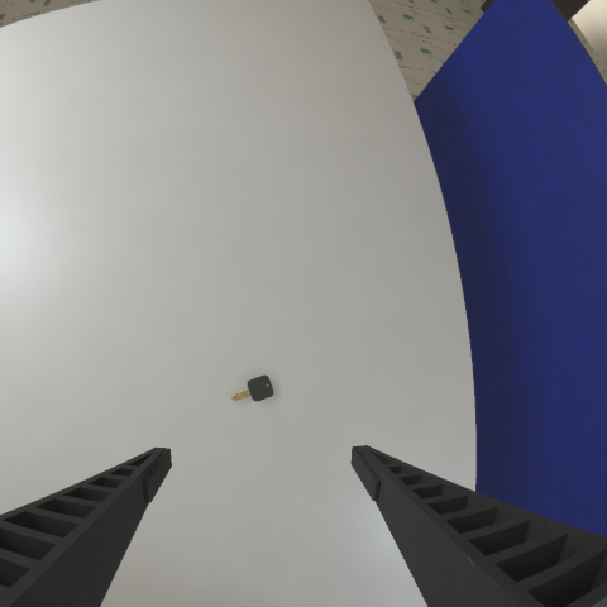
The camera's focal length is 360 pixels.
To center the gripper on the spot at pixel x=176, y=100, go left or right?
left

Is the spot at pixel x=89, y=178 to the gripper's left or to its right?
left

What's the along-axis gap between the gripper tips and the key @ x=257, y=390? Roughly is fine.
20 cm

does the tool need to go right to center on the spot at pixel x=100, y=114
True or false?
false

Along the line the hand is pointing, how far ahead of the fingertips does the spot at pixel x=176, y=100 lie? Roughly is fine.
23 cm

